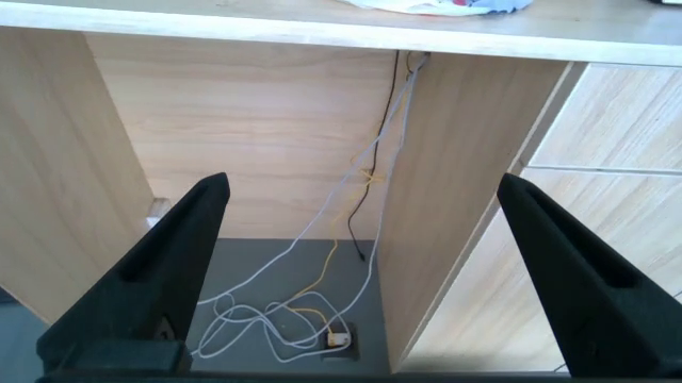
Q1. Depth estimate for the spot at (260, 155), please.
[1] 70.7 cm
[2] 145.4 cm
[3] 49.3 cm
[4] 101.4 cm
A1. 4

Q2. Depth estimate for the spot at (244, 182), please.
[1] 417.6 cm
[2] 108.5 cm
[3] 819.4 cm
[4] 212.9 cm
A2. 2

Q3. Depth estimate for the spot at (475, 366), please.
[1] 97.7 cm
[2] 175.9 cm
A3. 1

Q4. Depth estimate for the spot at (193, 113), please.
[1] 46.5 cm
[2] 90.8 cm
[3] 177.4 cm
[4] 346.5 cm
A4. 2

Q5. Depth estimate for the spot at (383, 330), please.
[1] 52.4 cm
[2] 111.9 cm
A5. 2

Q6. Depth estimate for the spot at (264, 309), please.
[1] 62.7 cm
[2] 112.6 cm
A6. 2

